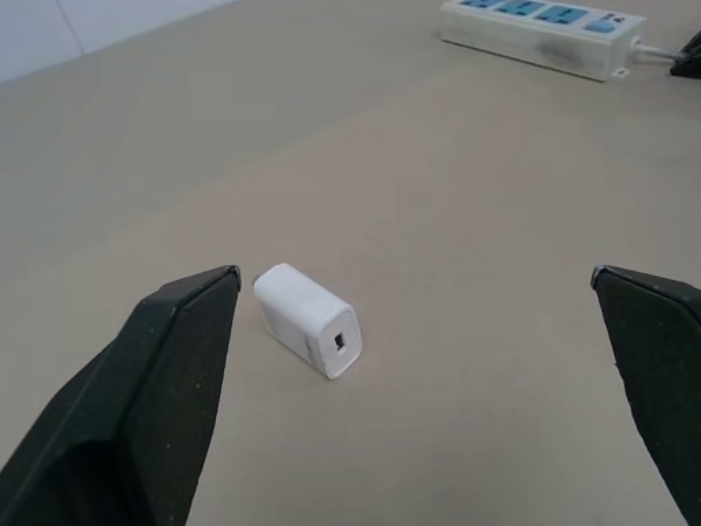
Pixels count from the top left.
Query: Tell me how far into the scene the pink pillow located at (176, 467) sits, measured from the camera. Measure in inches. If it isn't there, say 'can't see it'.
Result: can't see it
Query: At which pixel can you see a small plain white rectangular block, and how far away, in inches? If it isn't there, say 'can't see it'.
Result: (308, 321), 8.5 in
